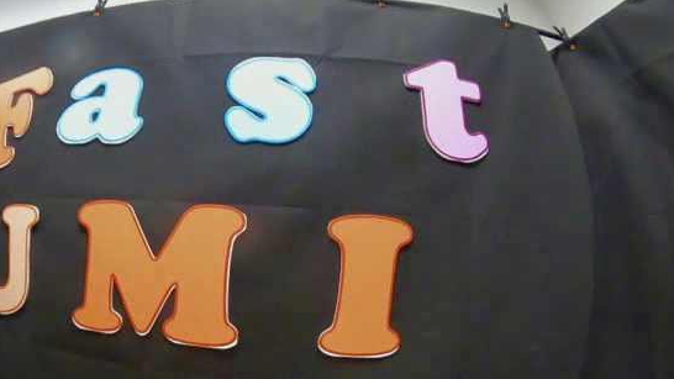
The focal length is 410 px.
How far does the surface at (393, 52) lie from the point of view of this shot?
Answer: about 820 mm
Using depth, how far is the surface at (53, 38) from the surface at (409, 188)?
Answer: about 950 mm
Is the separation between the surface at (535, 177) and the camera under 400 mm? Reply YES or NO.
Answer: NO
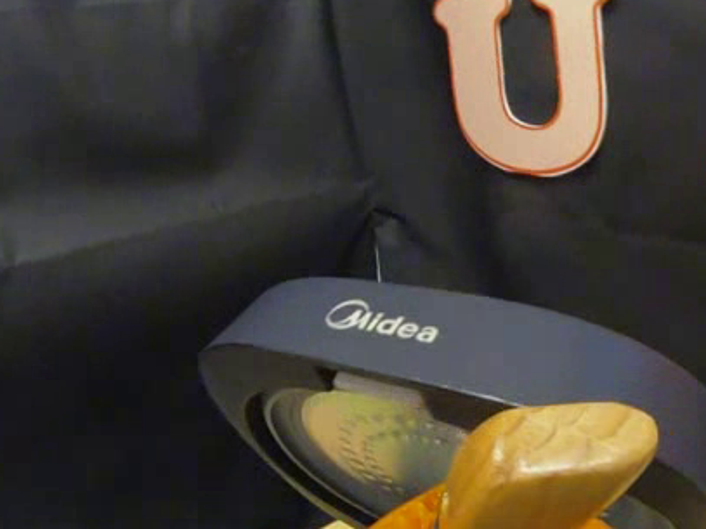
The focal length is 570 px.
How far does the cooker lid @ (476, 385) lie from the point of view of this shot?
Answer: about 116 mm
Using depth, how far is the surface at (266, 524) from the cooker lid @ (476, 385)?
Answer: about 1278 mm
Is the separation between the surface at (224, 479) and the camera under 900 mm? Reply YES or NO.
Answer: NO
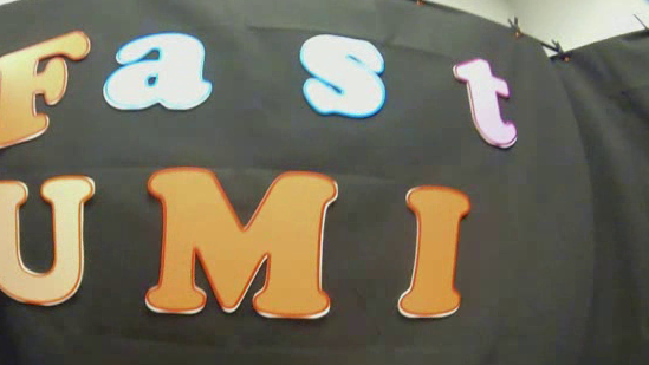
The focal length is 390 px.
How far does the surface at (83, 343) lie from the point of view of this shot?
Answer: about 586 mm
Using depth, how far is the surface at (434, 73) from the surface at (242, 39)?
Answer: about 416 mm
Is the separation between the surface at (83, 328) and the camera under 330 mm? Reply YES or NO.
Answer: NO
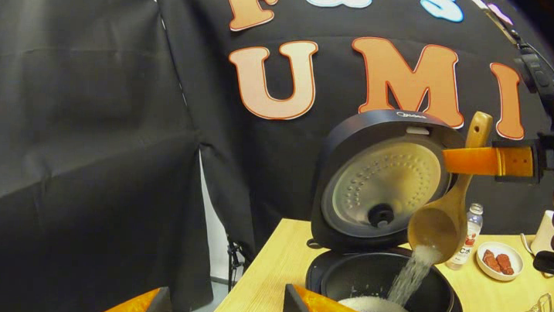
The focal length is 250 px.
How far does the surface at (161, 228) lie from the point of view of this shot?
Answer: about 793 mm
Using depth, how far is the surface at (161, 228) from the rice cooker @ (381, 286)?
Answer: about 760 mm
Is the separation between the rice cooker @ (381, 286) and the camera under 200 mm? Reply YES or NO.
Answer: NO
